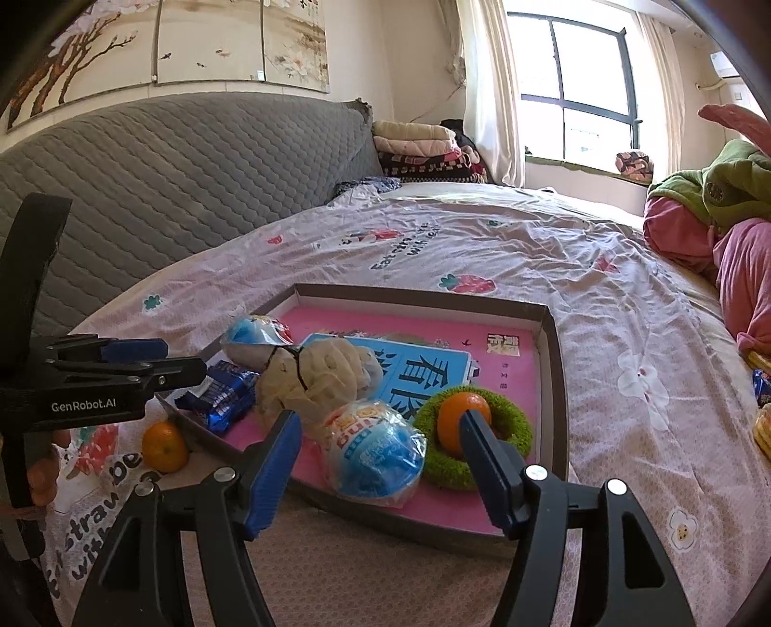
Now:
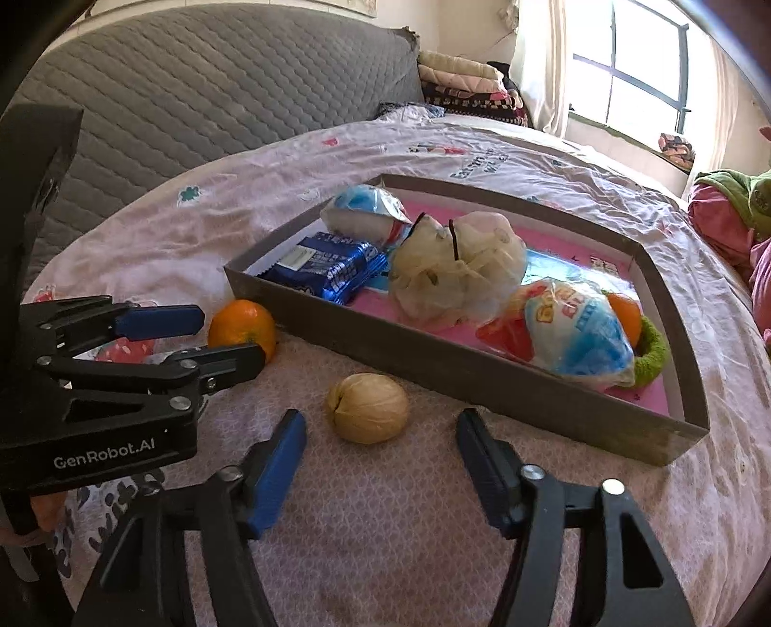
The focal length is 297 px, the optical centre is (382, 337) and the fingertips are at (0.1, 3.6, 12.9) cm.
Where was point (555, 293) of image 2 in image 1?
[337, 425]
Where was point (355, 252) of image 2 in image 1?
[236, 382]
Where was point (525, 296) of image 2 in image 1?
[326, 424]
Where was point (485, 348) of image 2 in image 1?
[309, 466]
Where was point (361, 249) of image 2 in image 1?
[242, 378]
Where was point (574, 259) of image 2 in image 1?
[466, 344]
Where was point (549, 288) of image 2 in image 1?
[338, 418]
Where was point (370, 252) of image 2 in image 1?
[251, 378]
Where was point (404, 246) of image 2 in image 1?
[263, 377]
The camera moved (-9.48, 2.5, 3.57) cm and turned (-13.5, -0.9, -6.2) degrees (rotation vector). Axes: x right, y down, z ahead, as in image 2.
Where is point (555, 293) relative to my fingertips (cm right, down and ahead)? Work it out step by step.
Match in image 1: (337, 425)
Lens distortion: too large to triangulate
Depth ~ 10.9 cm
Right of the camera ~ 7.3 cm
Down from the camera ~ -1.8 cm
Offset = (right, down, depth) - fingertips = (7.3, -1.8, 10.9) - (0.1, 3.6, 12.9) = (7.2, -5.4, -2.0) cm
Between the fingers? no
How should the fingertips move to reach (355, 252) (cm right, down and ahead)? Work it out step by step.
Match in image 1: (236, 382)
Lens distortion: too large to triangulate
Depth ~ 17.8 cm
Right of the camera ~ -1.7 cm
Down from the camera ~ -5.3 cm
Offset = (right, down, depth) - fingertips = (-1.7, -5.3, 17.8) - (0.1, 3.6, 12.9) = (-1.8, -8.9, 4.9) cm
Between the fingers? no
